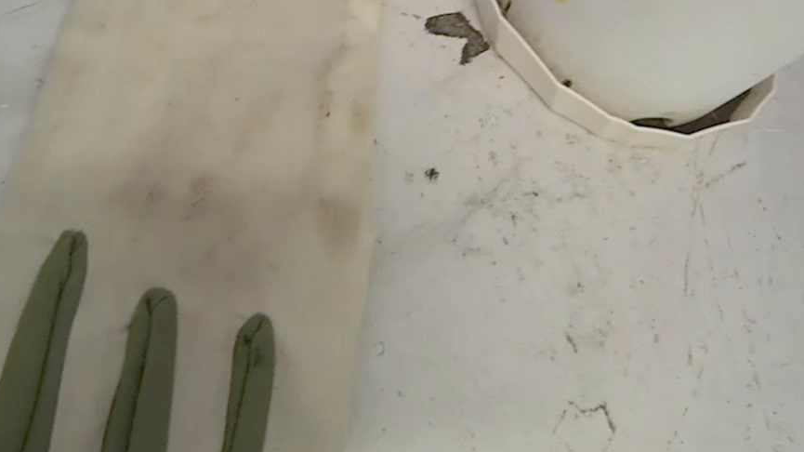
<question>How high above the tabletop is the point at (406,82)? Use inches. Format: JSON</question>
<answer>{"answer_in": 0.0}</answer>
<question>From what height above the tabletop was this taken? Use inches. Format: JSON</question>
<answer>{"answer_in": 9.1}</answer>
